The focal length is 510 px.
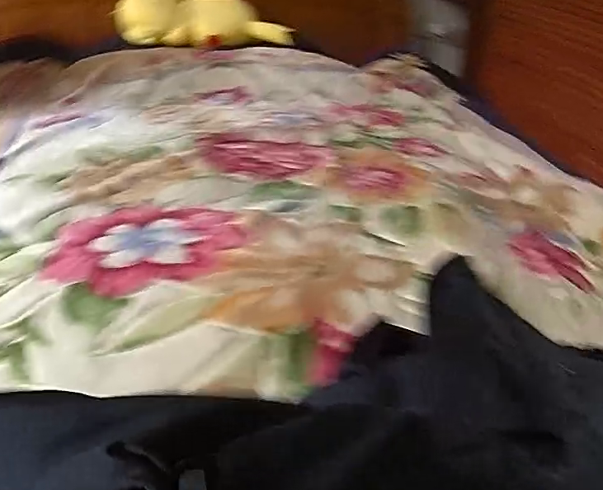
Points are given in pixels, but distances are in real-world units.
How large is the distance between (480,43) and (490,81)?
0.425 feet

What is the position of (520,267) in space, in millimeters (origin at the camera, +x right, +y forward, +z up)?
(265, 572, -14)

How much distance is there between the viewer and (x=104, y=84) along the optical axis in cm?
106.8

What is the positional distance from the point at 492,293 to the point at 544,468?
0.726 feet

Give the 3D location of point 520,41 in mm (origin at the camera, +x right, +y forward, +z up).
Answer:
(652, 1290, 602)

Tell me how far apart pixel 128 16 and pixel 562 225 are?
114.5cm

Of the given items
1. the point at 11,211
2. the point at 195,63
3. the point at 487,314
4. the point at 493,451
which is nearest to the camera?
the point at 493,451

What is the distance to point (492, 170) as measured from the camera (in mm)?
869

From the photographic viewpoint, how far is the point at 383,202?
67.6cm

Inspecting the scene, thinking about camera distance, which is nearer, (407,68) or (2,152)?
(2,152)

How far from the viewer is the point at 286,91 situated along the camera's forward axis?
3.864 feet

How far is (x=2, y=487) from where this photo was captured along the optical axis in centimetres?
11.1

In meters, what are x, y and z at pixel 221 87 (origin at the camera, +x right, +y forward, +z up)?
(-0.167, 1.142, 0.370)

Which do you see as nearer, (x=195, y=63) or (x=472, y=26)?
(x=195, y=63)

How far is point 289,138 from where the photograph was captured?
0.882 meters

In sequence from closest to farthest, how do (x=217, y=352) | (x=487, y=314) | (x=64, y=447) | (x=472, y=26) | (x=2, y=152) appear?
(x=64, y=447), (x=217, y=352), (x=487, y=314), (x=2, y=152), (x=472, y=26)

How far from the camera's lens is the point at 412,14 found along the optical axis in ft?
5.686

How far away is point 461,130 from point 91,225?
2.692ft

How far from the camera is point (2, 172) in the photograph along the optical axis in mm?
606

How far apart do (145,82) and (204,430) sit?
1.109m

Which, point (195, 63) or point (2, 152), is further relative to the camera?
point (195, 63)

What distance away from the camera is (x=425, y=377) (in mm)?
348

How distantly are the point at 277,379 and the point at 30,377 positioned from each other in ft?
0.569
